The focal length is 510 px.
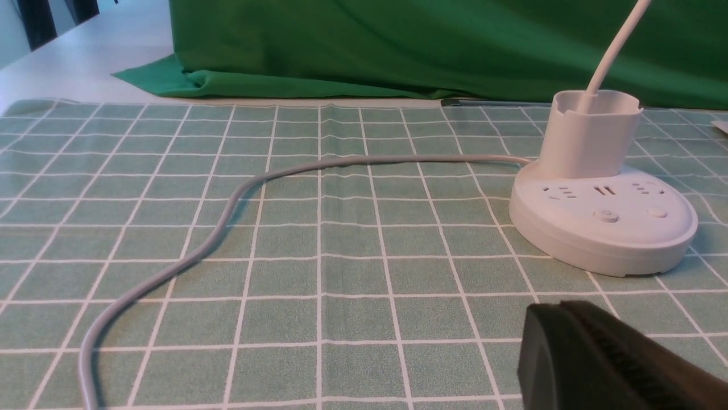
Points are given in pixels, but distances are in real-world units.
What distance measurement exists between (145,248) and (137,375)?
0.117 metres

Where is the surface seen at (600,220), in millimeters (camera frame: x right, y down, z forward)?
(170, 7, 373)

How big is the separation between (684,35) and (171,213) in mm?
595

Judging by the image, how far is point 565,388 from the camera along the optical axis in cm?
8.4

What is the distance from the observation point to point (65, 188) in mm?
442

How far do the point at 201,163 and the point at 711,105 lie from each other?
606 mm

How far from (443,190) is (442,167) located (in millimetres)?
41

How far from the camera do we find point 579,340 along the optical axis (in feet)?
0.319

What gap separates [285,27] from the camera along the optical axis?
24.03 inches

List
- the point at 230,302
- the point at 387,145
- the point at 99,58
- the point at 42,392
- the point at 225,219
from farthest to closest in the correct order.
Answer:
the point at 99,58 > the point at 387,145 > the point at 225,219 > the point at 230,302 > the point at 42,392

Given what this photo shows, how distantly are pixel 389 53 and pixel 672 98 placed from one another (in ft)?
1.147

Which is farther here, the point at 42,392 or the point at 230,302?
the point at 230,302

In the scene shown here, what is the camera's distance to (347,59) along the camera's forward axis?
2.060 feet

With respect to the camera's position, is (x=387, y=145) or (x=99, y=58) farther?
(x=99, y=58)

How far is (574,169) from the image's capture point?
414 mm

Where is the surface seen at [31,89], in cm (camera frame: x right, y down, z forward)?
(-40.8, -14.8, 62.8)

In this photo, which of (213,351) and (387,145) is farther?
(387,145)

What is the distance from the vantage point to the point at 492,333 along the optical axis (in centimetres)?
32.0

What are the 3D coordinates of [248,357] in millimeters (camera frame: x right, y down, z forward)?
(-68, 84, 298)

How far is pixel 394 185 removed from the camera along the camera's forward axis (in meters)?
0.466

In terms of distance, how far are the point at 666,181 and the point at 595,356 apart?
0.461 metres

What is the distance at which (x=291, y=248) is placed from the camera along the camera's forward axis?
0.383m

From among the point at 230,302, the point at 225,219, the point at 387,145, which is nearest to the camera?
the point at 230,302
